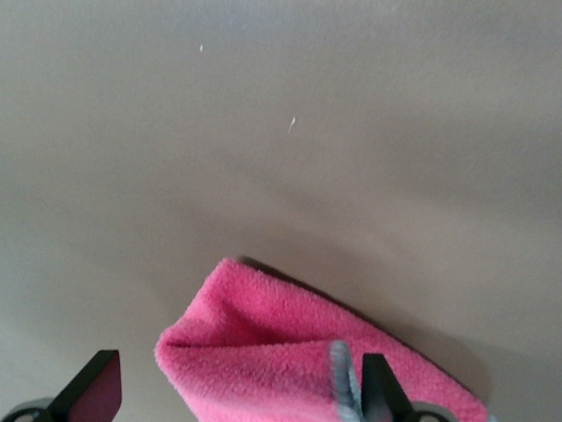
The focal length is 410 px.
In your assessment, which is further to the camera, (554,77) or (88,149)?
(88,149)

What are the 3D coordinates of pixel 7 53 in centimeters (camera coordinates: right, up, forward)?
(-14.1, 8.1, 20.7)

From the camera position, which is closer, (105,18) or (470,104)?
(470,104)

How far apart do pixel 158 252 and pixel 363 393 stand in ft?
0.409

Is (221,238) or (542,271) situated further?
(221,238)

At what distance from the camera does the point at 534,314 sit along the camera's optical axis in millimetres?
153

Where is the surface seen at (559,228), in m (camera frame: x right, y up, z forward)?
(0.095, -0.006, 0.141)

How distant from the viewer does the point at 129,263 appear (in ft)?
0.740

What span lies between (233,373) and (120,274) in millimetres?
111

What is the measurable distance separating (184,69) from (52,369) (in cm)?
24.6

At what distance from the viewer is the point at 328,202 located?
169 mm

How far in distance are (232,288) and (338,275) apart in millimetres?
47

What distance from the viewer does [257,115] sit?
168 millimetres

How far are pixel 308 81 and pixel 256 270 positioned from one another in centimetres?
8.4

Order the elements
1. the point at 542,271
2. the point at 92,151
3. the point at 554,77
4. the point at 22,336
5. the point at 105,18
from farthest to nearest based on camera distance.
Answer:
the point at 22,336, the point at 92,151, the point at 105,18, the point at 542,271, the point at 554,77

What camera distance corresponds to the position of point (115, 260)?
229 millimetres

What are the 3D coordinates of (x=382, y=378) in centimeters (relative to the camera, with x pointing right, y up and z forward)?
(3.1, -5.2, 12.7)

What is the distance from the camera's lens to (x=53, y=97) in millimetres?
206

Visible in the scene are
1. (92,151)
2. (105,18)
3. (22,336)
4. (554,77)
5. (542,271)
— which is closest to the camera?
(554,77)

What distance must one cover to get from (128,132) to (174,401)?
0.164 m

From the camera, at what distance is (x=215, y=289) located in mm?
180

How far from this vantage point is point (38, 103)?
211 millimetres

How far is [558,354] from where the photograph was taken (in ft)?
0.508
